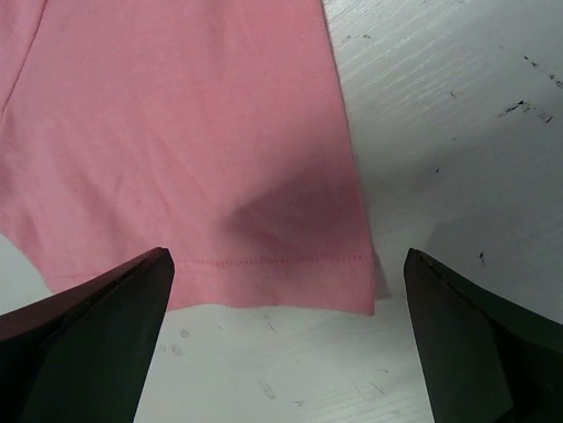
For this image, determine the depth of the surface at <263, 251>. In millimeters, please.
That's 183 millimeters.
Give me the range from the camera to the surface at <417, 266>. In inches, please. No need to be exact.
About 5 inches from the camera.
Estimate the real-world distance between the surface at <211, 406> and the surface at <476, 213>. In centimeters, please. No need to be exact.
Roughly 18 centimeters in a straight line.
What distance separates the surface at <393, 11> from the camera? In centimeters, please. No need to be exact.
It's 13 centimeters away.
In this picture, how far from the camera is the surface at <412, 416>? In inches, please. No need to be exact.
It's roughly 8 inches from the lens.
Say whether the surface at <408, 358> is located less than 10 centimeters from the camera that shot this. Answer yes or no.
no
